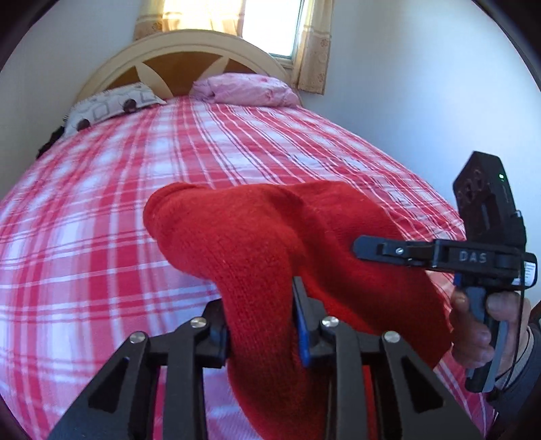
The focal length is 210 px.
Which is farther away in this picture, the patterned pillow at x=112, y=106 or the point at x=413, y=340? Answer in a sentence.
From the camera's viewpoint, the farther of the patterned pillow at x=112, y=106 and the point at x=413, y=340 is the patterned pillow at x=112, y=106.
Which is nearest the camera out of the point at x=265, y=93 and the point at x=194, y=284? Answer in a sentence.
For the point at x=265, y=93 versus the point at x=194, y=284, closer to the camera is the point at x=194, y=284.
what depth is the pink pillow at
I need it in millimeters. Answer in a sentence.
From the lens, the pink pillow is about 953 mm away.
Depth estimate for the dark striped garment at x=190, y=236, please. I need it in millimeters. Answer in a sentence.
I don't see the dark striped garment anywhere in the frame.
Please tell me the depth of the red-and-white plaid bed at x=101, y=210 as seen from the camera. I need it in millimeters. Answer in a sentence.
The range from the camera to the red-and-white plaid bed at x=101, y=210 is 251 mm.
